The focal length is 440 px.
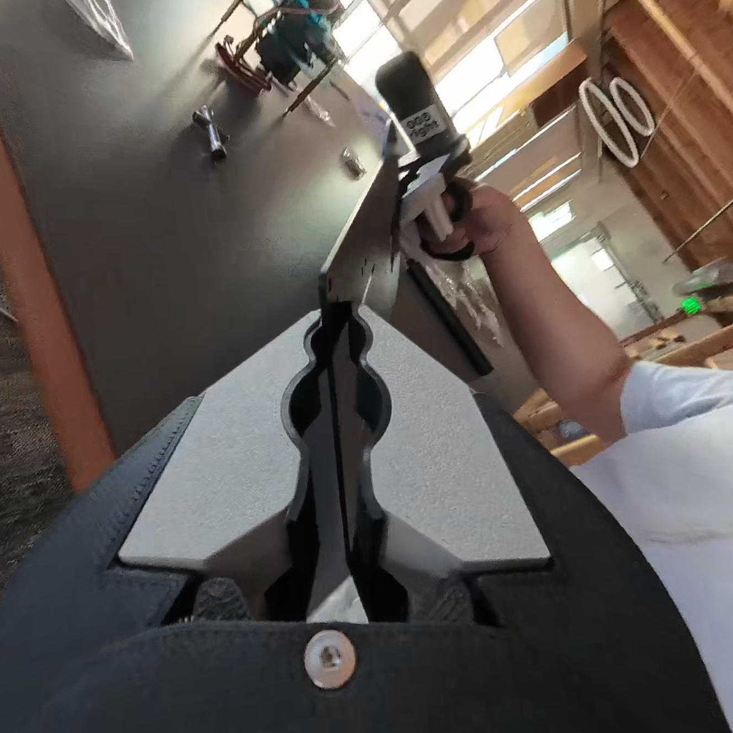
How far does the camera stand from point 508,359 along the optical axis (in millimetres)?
702

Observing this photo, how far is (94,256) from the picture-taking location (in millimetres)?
163

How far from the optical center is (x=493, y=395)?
1.729 ft

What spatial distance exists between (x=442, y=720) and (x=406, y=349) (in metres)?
0.076

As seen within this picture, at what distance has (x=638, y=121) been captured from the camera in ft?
13.675

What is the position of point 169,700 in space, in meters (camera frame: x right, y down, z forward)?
(-0.021, 0.035, 0.047)

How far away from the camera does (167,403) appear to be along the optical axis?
0.520ft

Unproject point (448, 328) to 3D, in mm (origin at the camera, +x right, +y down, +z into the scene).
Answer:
(94, -48, 517)

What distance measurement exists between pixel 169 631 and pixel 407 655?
0.028 m

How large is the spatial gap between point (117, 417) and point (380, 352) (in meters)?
0.093

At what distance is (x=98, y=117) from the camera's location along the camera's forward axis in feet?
0.667

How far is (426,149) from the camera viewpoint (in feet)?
1.415

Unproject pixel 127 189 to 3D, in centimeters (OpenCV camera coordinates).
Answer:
(-11.1, -8.3, 19.6)

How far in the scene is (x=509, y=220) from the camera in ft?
1.499

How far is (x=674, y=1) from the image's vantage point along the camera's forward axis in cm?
432.4

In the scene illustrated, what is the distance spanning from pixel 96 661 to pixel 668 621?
70mm
